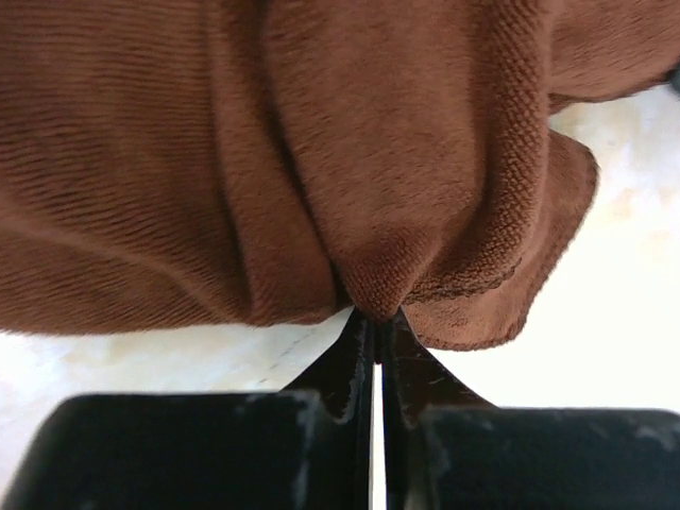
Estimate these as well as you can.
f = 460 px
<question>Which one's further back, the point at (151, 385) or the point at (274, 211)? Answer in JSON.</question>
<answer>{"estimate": "point at (151, 385)"}</answer>
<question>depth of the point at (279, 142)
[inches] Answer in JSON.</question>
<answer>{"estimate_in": 4.1}</answer>
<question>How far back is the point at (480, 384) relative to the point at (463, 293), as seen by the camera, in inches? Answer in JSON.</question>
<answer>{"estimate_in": 2.1}</answer>
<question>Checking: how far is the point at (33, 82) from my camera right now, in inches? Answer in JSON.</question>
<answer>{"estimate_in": 3.4}</answer>
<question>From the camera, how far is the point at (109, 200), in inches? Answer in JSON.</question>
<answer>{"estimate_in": 3.7}</answer>
